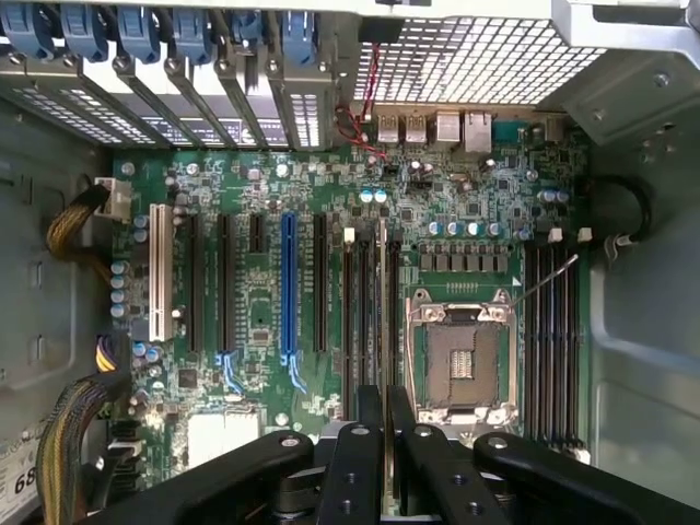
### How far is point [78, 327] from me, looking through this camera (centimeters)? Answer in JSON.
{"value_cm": 25.4}

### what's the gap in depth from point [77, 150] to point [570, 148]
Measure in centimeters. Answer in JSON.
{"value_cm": 4.4}

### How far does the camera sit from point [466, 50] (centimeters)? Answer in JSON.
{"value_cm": 18.6}

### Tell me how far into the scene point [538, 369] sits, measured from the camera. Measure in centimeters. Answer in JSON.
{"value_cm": 29.5}

